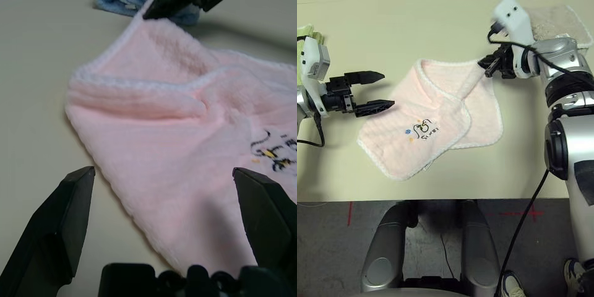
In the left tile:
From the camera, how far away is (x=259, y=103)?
0.688 feet

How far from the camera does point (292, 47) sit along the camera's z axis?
1.215 feet

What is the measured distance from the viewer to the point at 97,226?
14.1cm

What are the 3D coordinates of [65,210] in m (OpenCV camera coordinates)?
(-0.028, 0.021, 0.080)

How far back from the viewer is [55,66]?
271mm

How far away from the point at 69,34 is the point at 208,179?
11.34 inches

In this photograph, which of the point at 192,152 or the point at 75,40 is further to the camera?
the point at 75,40

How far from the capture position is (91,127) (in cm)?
18.7

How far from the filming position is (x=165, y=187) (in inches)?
6.12

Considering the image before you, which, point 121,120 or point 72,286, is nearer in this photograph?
point 72,286

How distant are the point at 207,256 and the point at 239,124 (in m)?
0.12

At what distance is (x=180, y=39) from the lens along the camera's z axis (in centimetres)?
26.8

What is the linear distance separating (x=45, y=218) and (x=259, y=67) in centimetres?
30.0

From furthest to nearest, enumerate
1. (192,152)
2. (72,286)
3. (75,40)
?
(75,40)
(192,152)
(72,286)

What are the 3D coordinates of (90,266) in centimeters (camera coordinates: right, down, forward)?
(-3.1, 6.3, 12.8)

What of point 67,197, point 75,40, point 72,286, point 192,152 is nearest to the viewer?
point 67,197

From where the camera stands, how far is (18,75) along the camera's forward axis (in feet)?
0.82

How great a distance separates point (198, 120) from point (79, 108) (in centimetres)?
9.9

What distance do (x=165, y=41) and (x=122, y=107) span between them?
0.13 m

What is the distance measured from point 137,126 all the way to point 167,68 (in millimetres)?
106

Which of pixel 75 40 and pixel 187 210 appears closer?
pixel 187 210

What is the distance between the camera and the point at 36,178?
6.40 inches

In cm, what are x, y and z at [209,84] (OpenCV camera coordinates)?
(5.5, -5.8, 22.0)
